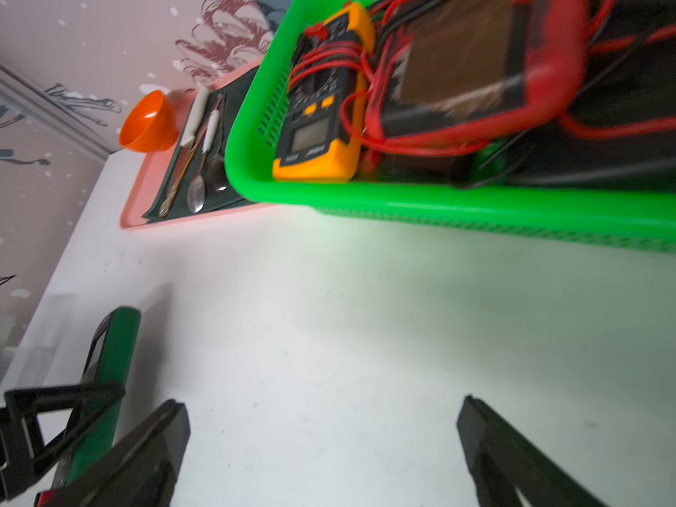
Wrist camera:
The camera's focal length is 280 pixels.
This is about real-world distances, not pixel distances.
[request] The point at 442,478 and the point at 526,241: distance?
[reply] ~0.156 metres.
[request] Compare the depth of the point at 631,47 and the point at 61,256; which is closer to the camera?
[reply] The point at 631,47.
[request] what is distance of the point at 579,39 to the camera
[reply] ~0.106 metres.
